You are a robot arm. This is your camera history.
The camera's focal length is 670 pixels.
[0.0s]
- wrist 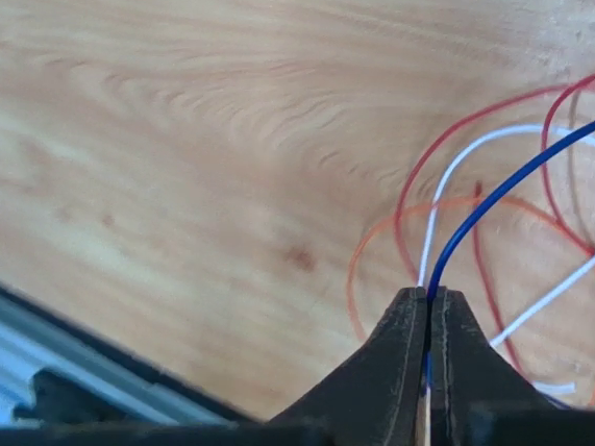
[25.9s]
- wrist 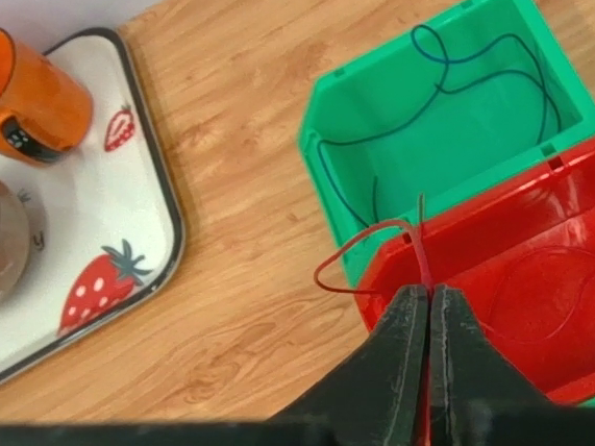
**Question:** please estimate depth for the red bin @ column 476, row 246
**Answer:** 39.5 centimetres

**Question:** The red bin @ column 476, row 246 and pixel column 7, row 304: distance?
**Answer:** 38.8 centimetres

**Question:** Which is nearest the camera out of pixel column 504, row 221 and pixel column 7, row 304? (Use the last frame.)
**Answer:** pixel column 504, row 221

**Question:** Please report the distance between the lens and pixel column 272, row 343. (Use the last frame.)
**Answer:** 47.5 centimetres

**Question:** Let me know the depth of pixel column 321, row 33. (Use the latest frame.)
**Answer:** 54.1 centimetres

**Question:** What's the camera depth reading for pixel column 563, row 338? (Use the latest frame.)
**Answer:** 38.3 centimetres

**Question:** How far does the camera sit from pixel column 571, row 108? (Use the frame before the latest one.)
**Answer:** 22.4 centimetres

